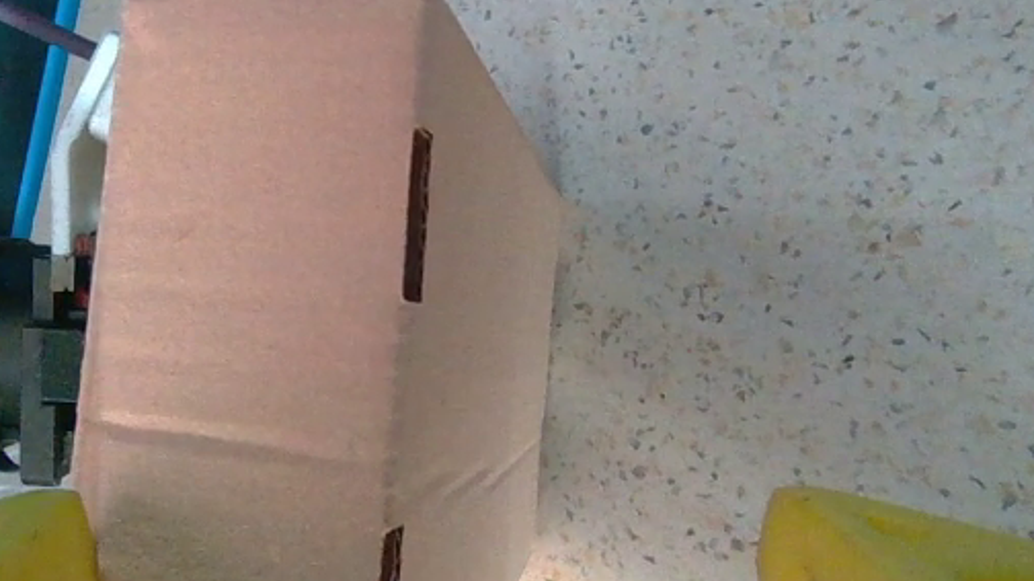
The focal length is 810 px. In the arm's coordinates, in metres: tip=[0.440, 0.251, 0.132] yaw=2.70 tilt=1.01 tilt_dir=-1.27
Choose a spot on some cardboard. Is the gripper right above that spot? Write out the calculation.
Cardboard: pixel (310, 442)
Spot straight below the gripper: (423, 528)
Error right in the picture ≈ -0.005 m
Error up in the picture ≈ 0.010 m
Picture right, in the arm's axes = (cos(yaw), sin(yaw)) = (cos(2.70), sin(2.70)) = (-0.904, 0.427)
Picture up, in the arm's axes = (-sin(yaw), cos(yaw)) = (-0.427, -0.904)
Move = error right × picture right + error up × picture up = -0.005 × (-0.904, 0.427) + 0.010 × (-0.427, -0.904) = (0.000, -0.011) m
New position = tip + move = (0.440, 0.251) + (0.000, -0.011) = (0.440, 0.240) m
Distance to move = √(0.000² + (-0.011)²) = 0.011 m
Lined up (within 0.02 m)? 0.011 < 0.02, so yes
